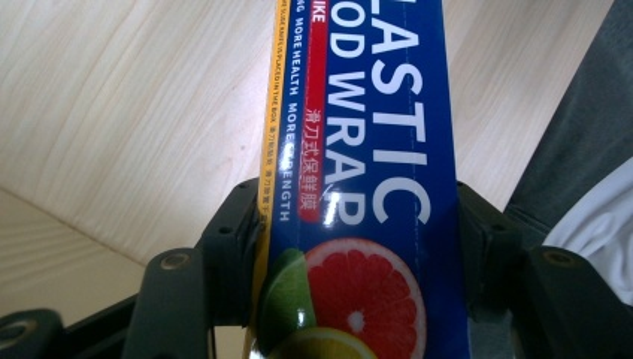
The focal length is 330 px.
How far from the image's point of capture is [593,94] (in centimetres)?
37.5

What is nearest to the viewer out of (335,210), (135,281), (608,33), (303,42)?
(335,210)

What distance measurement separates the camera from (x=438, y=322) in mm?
78

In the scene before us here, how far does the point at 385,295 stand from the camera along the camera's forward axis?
3.08 inches

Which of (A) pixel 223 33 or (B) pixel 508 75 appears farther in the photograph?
(B) pixel 508 75

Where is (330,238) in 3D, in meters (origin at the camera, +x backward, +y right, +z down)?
(-0.082, 0.004, 0.015)

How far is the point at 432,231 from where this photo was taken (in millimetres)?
85

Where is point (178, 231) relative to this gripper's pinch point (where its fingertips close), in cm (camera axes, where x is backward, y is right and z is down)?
(-16.2, -12.8, 3.6)

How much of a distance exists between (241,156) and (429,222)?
21.7cm

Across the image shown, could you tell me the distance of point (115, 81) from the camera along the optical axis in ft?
0.878

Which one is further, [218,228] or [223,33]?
[223,33]

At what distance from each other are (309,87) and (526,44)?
299 millimetres

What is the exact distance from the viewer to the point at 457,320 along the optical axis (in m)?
0.078

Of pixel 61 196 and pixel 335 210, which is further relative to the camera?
pixel 61 196

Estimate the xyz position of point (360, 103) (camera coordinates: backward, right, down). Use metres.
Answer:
(-0.096, 0.013, -0.022)

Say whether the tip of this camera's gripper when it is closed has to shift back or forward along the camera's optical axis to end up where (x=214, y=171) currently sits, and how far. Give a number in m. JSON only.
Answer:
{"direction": "forward", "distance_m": 0.163}

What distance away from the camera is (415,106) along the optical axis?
96 millimetres

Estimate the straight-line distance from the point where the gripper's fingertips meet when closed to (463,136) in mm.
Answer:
225

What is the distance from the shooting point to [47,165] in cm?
26.5

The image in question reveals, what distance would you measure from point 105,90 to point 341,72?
25.1 cm

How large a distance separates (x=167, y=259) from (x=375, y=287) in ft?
0.157

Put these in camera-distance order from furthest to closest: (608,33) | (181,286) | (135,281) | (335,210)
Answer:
(608,33) → (135,281) → (335,210) → (181,286)

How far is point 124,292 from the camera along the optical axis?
0.816 ft

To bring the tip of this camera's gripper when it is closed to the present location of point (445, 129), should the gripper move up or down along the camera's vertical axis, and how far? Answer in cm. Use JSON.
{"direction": "up", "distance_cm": 2.2}

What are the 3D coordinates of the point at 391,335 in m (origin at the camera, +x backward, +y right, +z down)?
(-0.075, 0.018, 0.036)

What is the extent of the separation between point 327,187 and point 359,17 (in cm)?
6.5
